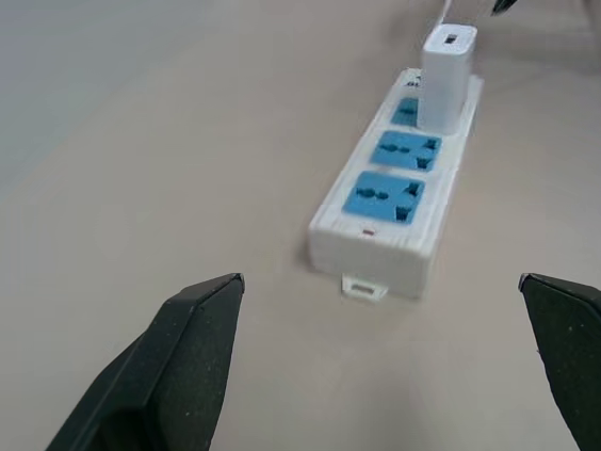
Sliding the white charger over to the power strip would move it in the image in this vertical direction: down.
For it to be horizontally centred in the picture, the white charger would have to travel to the left.
